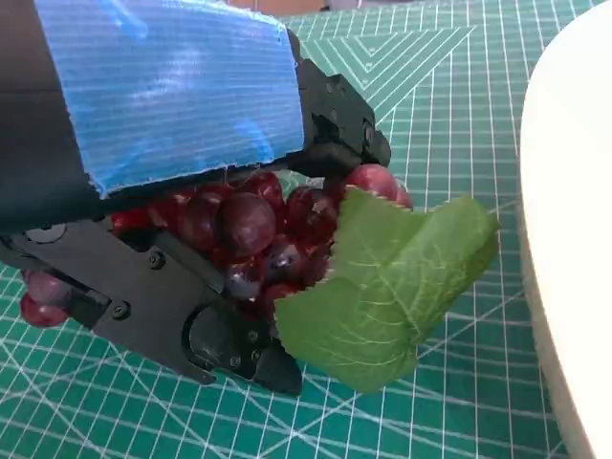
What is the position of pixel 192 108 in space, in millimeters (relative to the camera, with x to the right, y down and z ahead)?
(-19, -21, 62)

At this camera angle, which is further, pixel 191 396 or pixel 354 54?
pixel 354 54

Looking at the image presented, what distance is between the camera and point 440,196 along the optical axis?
6.62 inches

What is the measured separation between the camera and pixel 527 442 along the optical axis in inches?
4.28

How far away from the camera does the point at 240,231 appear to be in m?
0.099

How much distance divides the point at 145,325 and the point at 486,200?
14.3 centimetres

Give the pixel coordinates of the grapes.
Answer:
(258, 229)

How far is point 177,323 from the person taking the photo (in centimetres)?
8.7

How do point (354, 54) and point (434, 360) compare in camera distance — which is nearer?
point (434, 360)

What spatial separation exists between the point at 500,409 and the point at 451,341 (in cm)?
2.4

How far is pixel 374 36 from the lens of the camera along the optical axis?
25.9cm

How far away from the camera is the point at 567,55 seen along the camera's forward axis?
11.8 cm

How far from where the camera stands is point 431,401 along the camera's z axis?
12.1 centimetres

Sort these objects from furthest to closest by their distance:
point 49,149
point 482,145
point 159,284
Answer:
point 482,145, point 159,284, point 49,149

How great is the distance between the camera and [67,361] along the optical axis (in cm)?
15.7

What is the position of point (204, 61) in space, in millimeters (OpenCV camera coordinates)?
(-17, -29, 63)

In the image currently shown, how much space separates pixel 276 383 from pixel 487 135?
15.4 cm

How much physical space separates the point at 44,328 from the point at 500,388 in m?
0.189
